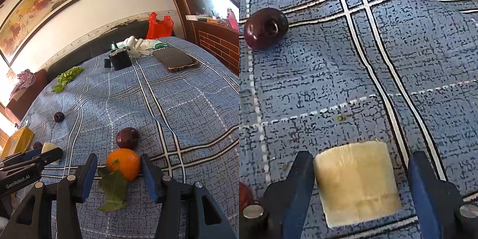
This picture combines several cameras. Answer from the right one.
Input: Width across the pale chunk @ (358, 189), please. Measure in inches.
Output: Best guess: 1.2 inches.
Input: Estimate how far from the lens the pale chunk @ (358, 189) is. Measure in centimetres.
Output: 9.7 centimetres from the camera.
